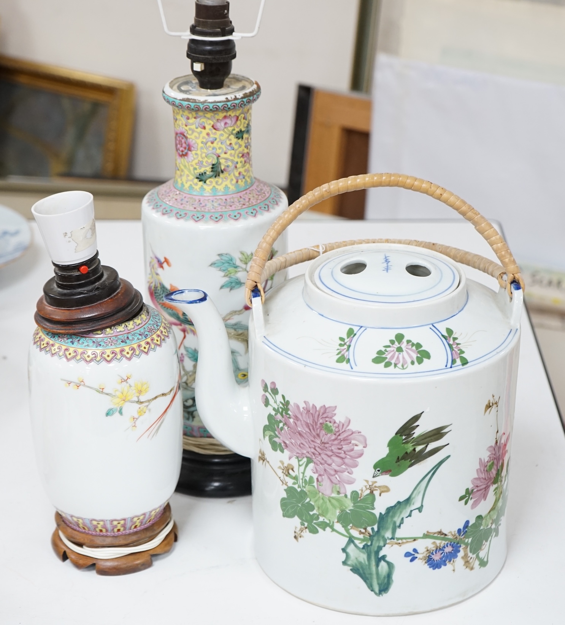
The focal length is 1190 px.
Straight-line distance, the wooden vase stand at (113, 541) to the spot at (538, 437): forty-two centimetres.
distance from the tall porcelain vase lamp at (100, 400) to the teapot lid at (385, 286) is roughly twenty-two centimetres
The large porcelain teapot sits eighty-three centimetres from the camera.
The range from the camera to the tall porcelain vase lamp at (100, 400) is eighty-five centimetres.
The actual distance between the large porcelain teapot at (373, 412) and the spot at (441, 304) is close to nine centimetres.
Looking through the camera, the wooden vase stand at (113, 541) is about ninety-three centimetres away.
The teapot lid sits eighty-six centimetres from the camera.
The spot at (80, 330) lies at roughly eighty-five centimetres from the camera.
